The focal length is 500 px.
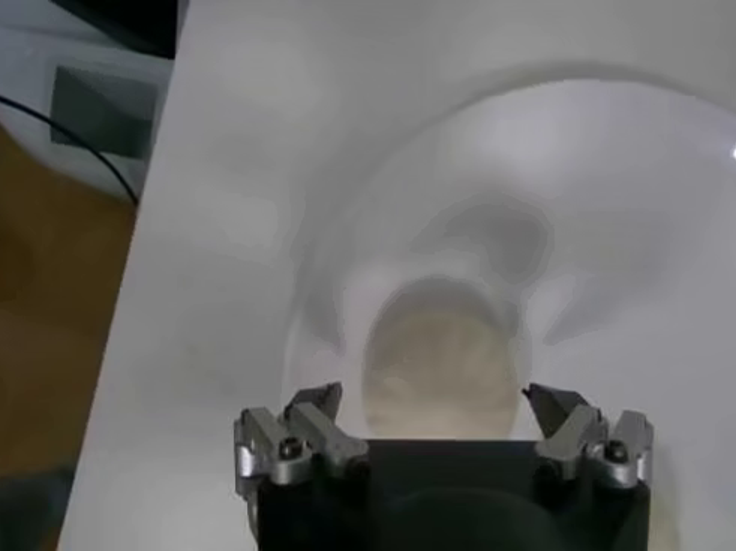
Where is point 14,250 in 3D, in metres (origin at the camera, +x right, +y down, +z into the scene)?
(-0.773, -0.054, 1.160)

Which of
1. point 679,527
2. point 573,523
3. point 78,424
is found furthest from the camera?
point 78,424

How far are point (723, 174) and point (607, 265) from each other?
77mm

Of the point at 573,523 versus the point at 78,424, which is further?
the point at 78,424

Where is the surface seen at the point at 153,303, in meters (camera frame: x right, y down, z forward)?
(-0.115, 0.015, 0.280)

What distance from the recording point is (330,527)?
123 millimetres

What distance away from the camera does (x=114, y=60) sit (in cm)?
83.5

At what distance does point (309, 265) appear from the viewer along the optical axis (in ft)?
0.824

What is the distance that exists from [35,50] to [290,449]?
0.973 m

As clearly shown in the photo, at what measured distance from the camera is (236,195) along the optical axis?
0.925ft

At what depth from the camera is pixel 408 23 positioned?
28.2cm

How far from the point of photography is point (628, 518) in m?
0.123

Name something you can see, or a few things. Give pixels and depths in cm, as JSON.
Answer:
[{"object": "plate", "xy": [709, 301], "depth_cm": 25.2}]

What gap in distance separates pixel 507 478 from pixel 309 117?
8.56 inches

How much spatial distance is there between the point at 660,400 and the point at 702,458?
39mm

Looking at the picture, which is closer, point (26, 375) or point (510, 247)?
point (510, 247)

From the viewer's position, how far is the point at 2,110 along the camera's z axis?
35.05 inches

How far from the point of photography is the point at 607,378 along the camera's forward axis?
257mm
